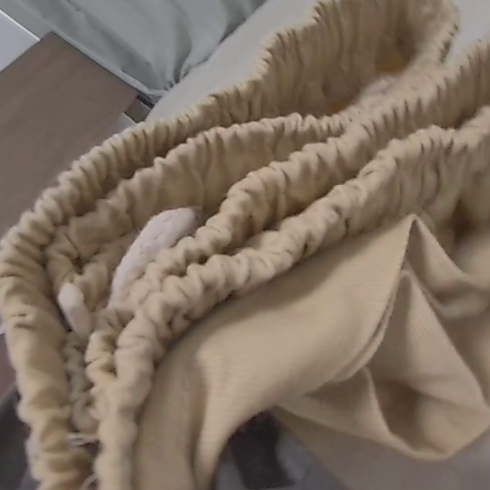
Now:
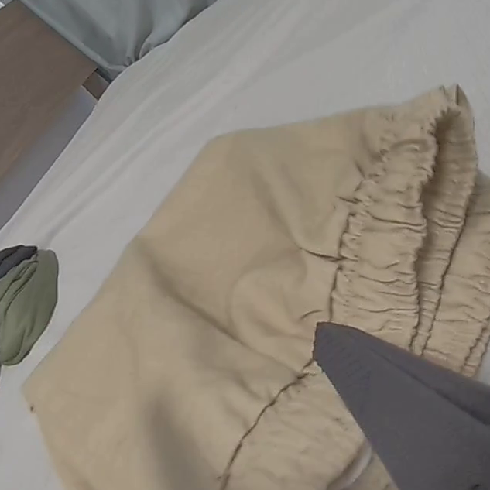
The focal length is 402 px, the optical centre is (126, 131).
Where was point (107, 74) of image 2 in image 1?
[148, 100]
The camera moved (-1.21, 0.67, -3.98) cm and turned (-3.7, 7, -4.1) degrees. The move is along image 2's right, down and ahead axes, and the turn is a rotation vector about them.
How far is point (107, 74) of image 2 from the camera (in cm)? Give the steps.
Same point in image 1: (148, 100)
Lens distortion: small
With the camera's turn undone = (148, 100) rotated by (3.7, -7, 4.1) degrees = (102, 74)
Shift in x = 102 - 107 = -5 px, too small to triangulate
Depth by eye ~ 143.6 cm
